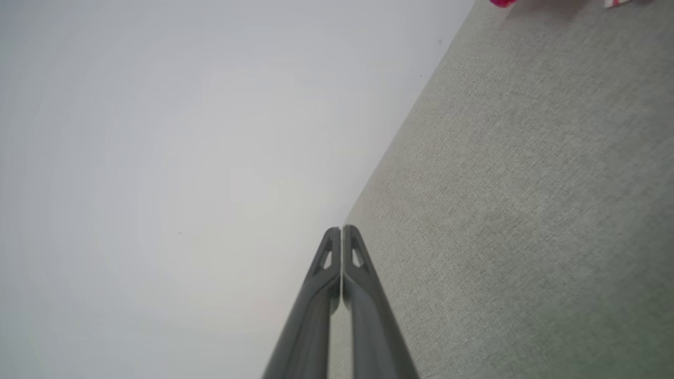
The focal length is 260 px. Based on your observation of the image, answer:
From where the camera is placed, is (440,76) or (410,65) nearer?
(440,76)

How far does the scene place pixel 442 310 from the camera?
192 mm

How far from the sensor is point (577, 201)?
134mm

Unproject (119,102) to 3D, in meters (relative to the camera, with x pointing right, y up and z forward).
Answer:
(-0.363, 0.146, 0.423)

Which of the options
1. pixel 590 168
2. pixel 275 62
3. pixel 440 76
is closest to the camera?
pixel 590 168

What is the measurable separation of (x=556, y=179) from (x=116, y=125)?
23.34 inches

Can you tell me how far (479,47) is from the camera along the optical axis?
0.266 meters

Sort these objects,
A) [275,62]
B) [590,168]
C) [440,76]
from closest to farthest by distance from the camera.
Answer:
[590,168], [440,76], [275,62]

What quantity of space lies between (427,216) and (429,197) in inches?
0.74

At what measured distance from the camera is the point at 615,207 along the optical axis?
0.118m

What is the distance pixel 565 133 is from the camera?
0.150m

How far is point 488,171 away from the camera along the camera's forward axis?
194 millimetres

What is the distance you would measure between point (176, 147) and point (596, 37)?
55.6 centimetres

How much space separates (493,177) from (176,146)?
501 millimetres

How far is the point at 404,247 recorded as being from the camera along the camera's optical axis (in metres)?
0.259

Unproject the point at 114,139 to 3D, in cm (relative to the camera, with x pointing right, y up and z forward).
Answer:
(-39.0, 8.8, 44.5)

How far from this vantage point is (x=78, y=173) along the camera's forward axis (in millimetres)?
455

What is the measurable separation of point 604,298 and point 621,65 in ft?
0.408

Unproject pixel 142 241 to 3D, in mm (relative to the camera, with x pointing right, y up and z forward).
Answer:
(-399, -107, 528)

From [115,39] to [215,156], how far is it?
23.0 cm

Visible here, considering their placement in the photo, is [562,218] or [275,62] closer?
[562,218]

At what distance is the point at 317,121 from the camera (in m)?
0.496

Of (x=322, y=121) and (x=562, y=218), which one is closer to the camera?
(x=562, y=218)
